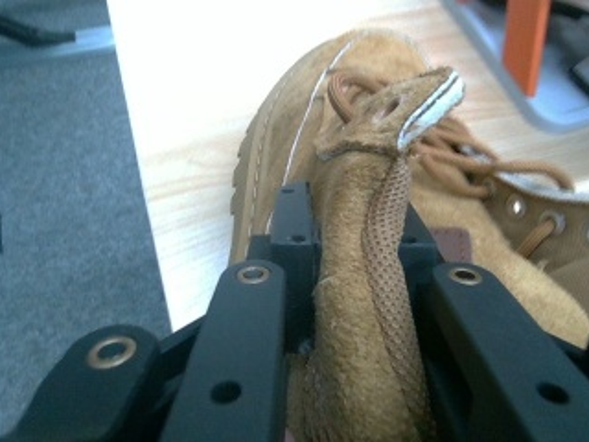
Estimate the distance from the camera to the spot at pixel <227, 188>. Approximately 10.4 in.
Estimate the distance from the camera to the spot at pixel <234, 46>. Approximately 12.4 in.
Estimate the distance from the camera to the spot at pixel <138, 339>. Approximately 2.5 in.
Estimate the distance from the camera to the spot at pixel <519, 46>. Approximately 11.3 in.
Estimate the distance from the camera to the spot at pixel <6, 290>. Approximately 32.9 in.
Estimate the distance from the camera to the spot at pixel <87, 310>. Approximately 32.6 in.
What is the distance between the spot at pixel <227, 188> and the spot at pixel <6, 290>, measured point to point? Approximately 31.8 in.
Give me the range from the camera to the spot at pixel <4, 201>. Approximately 35.9 in.
